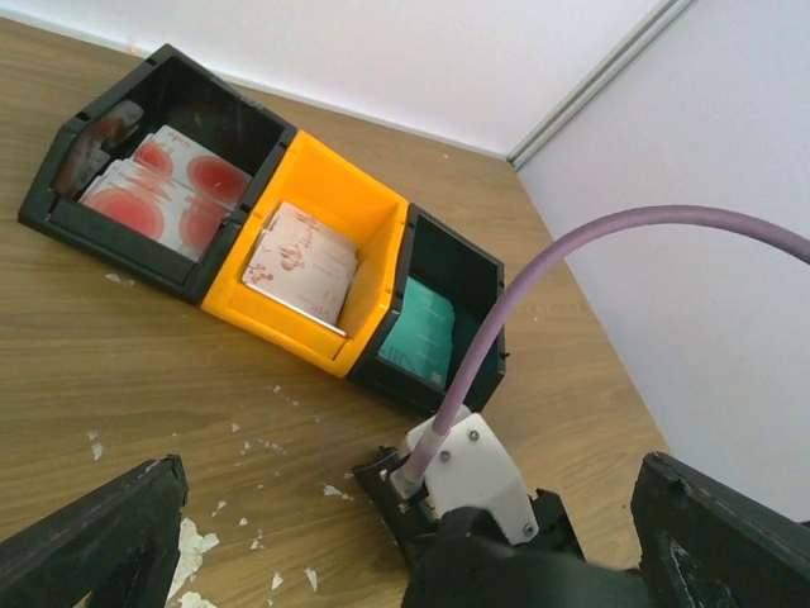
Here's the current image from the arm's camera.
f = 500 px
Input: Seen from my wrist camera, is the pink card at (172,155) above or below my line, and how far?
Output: Up: 10 millimeters
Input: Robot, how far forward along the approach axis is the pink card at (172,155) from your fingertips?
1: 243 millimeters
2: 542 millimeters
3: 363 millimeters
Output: 3
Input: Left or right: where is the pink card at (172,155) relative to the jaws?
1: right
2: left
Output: 2
